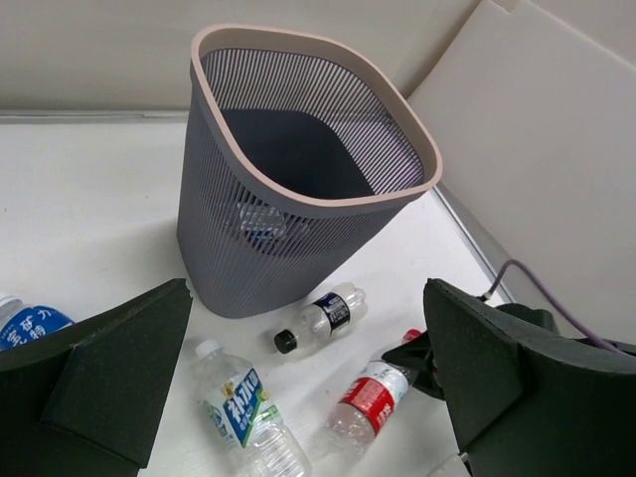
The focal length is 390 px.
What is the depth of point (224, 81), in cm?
44.3
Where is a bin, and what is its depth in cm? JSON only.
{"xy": [308, 151], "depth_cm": 57.3}
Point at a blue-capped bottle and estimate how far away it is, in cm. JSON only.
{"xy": [25, 323], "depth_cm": 39.3}
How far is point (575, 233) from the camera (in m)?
0.77
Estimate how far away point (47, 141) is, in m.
0.58
